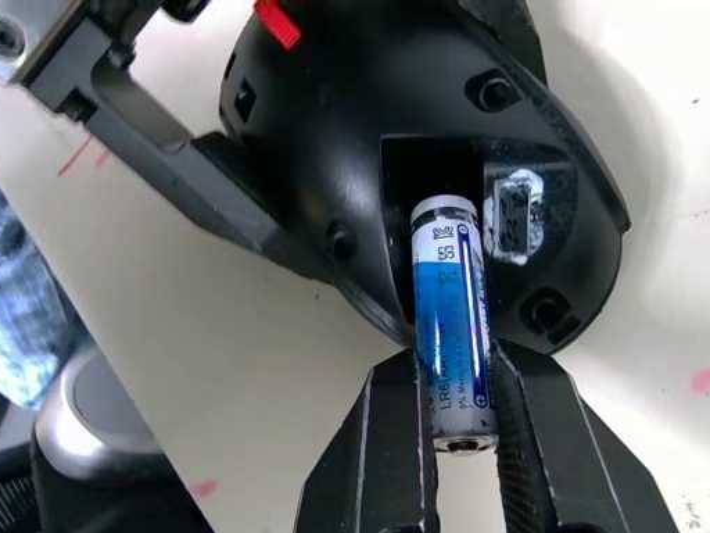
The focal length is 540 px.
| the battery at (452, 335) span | 5.0 cm |
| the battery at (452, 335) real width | 1.3 cm |
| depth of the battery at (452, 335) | 9.3 cm |
